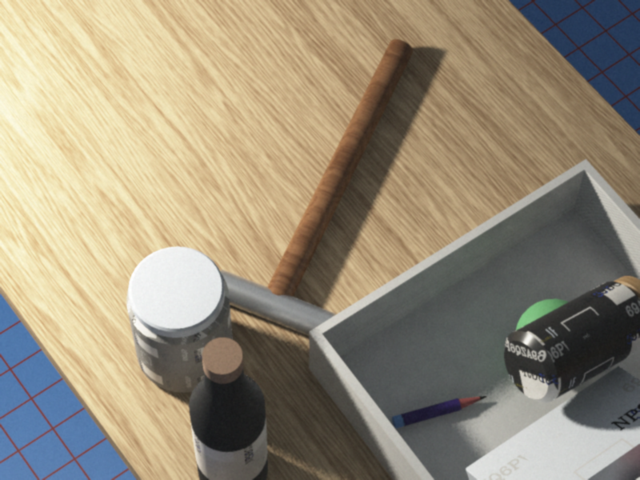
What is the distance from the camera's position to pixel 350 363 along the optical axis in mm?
1543

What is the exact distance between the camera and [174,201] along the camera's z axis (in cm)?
162.4

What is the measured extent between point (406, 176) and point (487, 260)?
0.12 metres

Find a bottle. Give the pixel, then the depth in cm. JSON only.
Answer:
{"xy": [228, 418], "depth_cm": 134.5}

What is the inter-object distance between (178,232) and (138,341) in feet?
0.54

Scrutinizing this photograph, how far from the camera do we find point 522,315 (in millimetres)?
1518

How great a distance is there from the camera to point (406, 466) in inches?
56.54

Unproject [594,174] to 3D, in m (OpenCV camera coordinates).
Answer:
(0.243, -0.058, 1.554)

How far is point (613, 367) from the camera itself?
5.063 ft

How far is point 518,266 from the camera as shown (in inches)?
62.62

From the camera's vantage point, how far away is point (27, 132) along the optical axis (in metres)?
1.66

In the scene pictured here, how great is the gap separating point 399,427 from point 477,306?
0.14m

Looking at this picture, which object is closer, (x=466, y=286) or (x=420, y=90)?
(x=466, y=286)

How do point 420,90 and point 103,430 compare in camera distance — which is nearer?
point 103,430

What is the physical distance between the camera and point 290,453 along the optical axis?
1505mm

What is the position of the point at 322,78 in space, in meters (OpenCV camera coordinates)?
(0.003, -0.156, 1.690)

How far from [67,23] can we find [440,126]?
1.249ft

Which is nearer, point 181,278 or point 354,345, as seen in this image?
point 181,278
